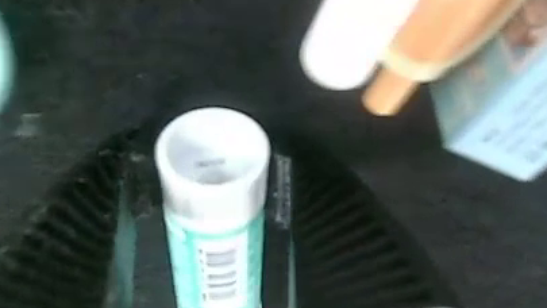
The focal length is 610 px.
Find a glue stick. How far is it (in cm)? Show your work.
Location: (212, 153)
Edges: (169, 247), (262, 247)
Span in the image = 262 - 169 = 93 px
Physical span ≈ 2.0 cm
Depth = focal length × physical span / span in the image = 610 × 2.0 / 93 = 13.1 cm
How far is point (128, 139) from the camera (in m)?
0.128
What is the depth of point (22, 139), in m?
0.135
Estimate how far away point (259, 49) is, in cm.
11.5
